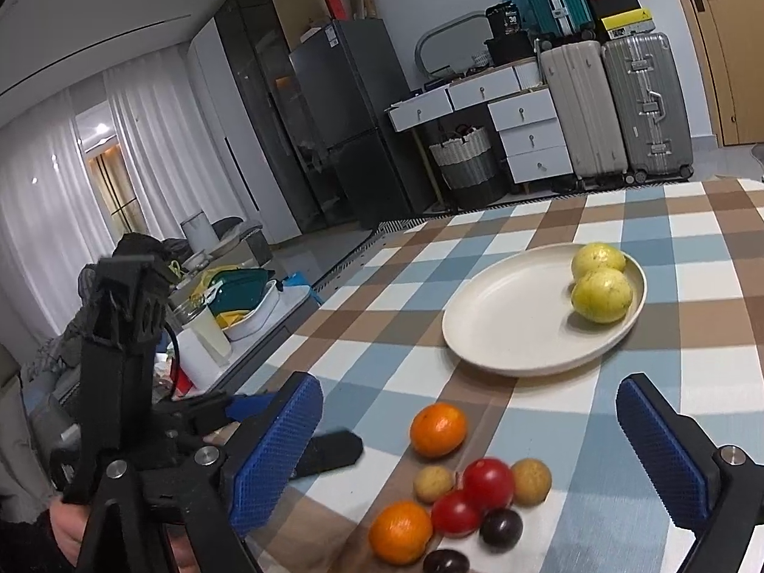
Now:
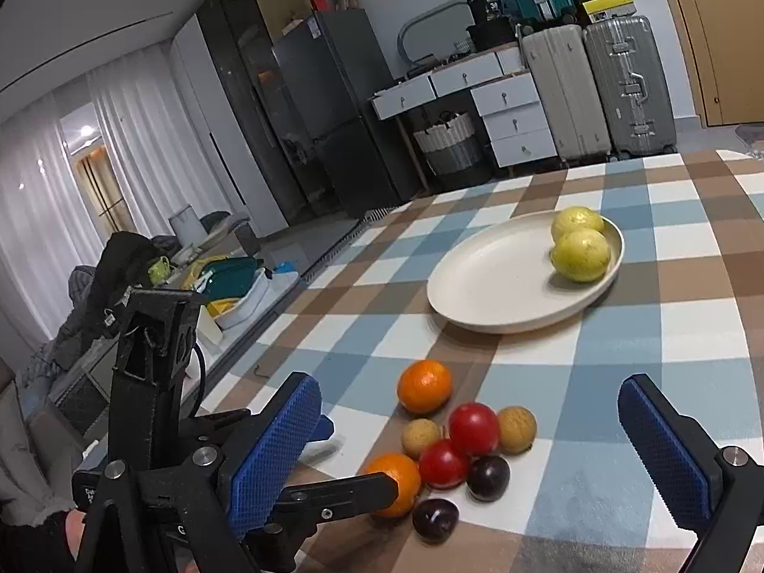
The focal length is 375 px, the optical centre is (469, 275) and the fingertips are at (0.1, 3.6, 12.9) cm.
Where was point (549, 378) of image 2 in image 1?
[565, 427]
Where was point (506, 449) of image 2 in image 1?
[520, 503]
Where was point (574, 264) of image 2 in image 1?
[595, 307]
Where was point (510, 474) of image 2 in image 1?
[523, 526]
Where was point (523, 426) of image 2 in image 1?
[538, 481]
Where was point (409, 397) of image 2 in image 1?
[422, 442]
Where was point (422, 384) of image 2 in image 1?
[437, 431]
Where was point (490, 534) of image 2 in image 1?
out of view
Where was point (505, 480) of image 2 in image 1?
[517, 532]
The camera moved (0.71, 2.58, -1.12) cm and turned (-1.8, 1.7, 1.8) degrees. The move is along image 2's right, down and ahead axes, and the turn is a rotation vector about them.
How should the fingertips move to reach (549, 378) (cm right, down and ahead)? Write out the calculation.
Same point in image 1: (565, 427)
Lens distortion: too large to triangulate
Depth ≈ 29.0 cm
Right of the camera ≈ 6.4 cm
Down from the camera ≈ 8.3 cm
Offset = (right, down, depth) - fingertips = (6.4, 8.3, 29.0) - (0.1, 3.6, 12.9) = (6.3, 4.7, 16.1) cm
Between the fingers? no
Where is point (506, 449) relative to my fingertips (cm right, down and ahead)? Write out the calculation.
Same point in image 1: (520, 503)
Lens distortion: too large to triangulate
Depth ≈ 23.1 cm
Right of the camera ≈ 2.5 cm
Down from the camera ≈ 11.7 cm
Offset = (right, down, depth) - fingertips = (2.5, 11.7, 23.1) - (0.1, 3.6, 12.9) = (2.4, 8.1, 10.2) cm
Between the fingers? no
